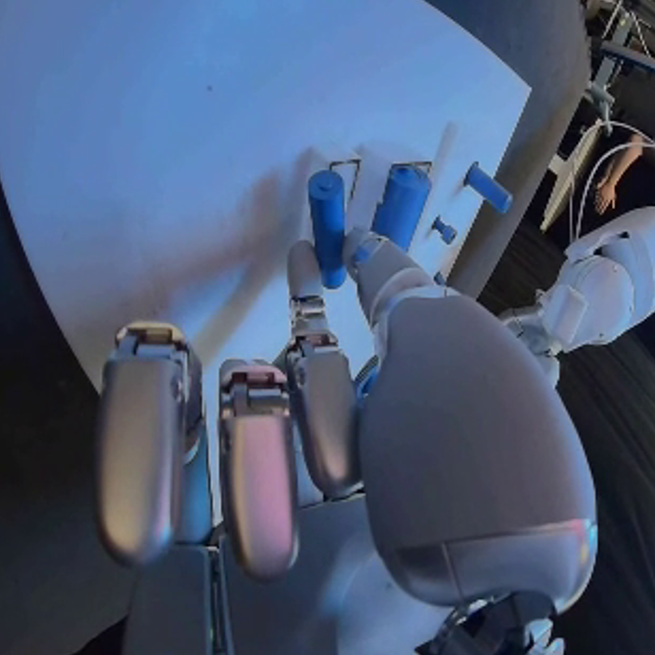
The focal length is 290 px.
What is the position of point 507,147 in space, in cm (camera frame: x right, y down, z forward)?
(21.2, -17.7, 27.3)

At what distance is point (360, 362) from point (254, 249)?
0.711 feet

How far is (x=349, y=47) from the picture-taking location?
0.096m

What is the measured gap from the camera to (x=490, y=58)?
0.497ft

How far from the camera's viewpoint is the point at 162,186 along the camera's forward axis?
0.085m

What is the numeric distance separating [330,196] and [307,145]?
25mm

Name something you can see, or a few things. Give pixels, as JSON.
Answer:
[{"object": "blue cylinder", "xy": [326, 213]}]

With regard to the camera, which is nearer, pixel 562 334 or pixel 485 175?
pixel 485 175

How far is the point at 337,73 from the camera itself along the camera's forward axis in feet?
0.331

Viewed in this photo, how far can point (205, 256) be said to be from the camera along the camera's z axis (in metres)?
0.113

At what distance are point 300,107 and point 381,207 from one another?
6.1cm

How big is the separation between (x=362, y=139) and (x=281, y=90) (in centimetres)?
5.3

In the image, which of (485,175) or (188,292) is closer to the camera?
(188,292)

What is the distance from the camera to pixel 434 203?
21.1 cm

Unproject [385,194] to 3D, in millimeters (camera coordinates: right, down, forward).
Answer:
(29, -55, 139)

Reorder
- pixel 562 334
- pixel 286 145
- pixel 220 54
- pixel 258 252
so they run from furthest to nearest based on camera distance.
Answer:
1. pixel 562 334
2. pixel 258 252
3. pixel 286 145
4. pixel 220 54

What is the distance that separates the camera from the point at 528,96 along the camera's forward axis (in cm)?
23.2

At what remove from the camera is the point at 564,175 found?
45.58 inches
